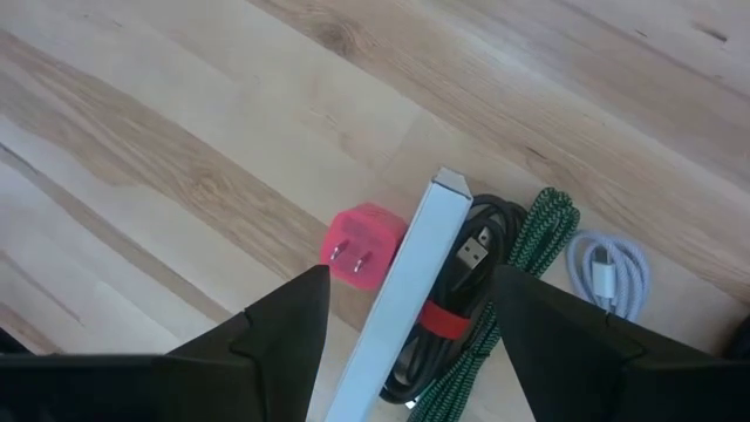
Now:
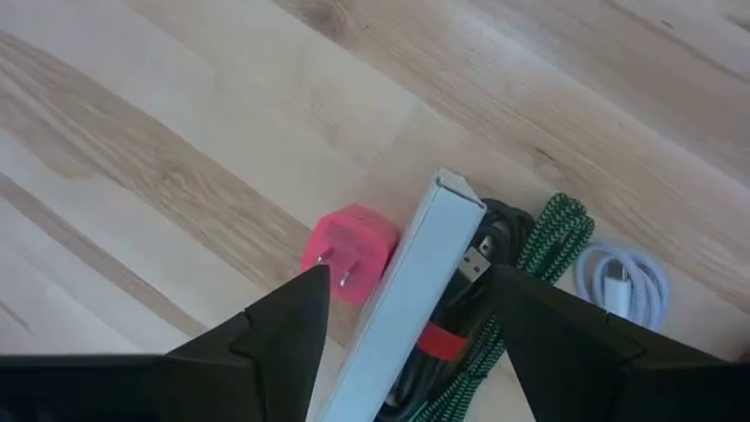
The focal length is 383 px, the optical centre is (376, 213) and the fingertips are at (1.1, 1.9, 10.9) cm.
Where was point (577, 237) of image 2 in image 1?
[565, 226]
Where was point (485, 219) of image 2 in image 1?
[483, 213]
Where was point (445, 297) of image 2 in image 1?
[448, 283]
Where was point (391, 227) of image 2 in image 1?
[400, 222]
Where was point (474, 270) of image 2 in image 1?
[473, 257]
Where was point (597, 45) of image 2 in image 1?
[579, 54]
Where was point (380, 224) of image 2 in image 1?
[389, 219]
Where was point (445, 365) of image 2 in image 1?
[451, 343]
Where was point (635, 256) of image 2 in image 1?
[619, 242]
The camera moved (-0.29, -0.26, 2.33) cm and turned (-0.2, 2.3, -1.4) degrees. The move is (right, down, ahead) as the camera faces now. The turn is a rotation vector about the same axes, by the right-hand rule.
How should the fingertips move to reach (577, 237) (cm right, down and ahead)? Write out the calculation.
Match in image 1: (565, 226)
Lens distortion: small
With the camera's turn undone = (565, 226) rotated by (0.2, -2.3, 1.4) degrees = (546, 229)
Shift in x = 546 - 577 = -31 px
Pixels from centre = 546 - 376 = 170 px
Depth = (focal length × move right - pixels from centre × move ahead) / shift = (383 × (-0.29) - 170 × 2.33) / (-31) = (-111.07 - 396.1) / (-31) = -507.17 / (-31) = 16.4 cm
Right of the camera = (x - centre x) × depth / focal length = (577 - 376) × 16.4 / 383 = 8.6 cm
Down from the camera = (y - centre y) × depth / focal length = (237 - 213) × 16.4 / 383 = 1.0 cm
Offset = (right, down, depth) - fingertips = (8.6, 1.0, 16.4) - (1.1, 1.9, 10.9) = (7.5, -0.9, 5.5) cm
Would the fingertips close on that exact spot? no
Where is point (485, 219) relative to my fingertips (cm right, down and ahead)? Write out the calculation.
Match in image 1: (483, 213)
Lens distortion: small
With the camera's turn undone = (483, 213) rotated by (0.2, -2.3, 1.4) degrees = (467, 214)
Shift in x = 467 - 485 = -18 px
Pixels from centre = 467 - 376 = 91 px
Depth = (focal length × move right - pixels from centre × move ahead) / shift = (383 × (-0.29) - 91 × 2.33) / (-18) = (-111.07 - 212.03) / (-18) = -323.1 / (-18) = 18.0 cm
Right of the camera = (x - centre x) × depth / focal length = (485 - 376) × 18.0 / 383 = 5.1 cm
Down from the camera = (y - centre y) × depth / focal length = (219 - 213) × 18.0 / 383 = 0.3 cm
Offset = (right, down, depth) - fingertips = (5.1, 0.3, 18.0) - (1.1, 1.9, 10.9) = (4.0, -1.6, 7.1) cm
Would the fingertips close on that exact spot? no
